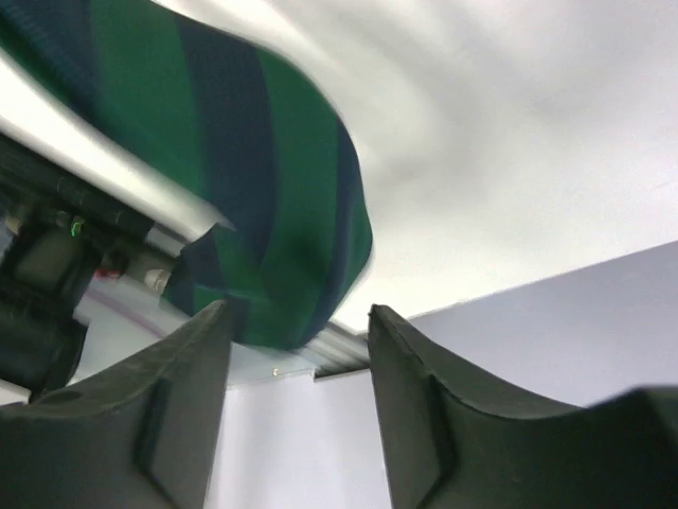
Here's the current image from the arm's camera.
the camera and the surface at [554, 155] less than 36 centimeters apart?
Yes.
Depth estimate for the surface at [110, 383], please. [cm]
7.8 centimeters.
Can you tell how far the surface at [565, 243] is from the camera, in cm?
28.8 centimeters.
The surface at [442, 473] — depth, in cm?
6.9 centimeters.
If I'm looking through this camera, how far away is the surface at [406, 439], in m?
0.092 meters.
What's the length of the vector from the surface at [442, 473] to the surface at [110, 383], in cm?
5.7 centimeters.
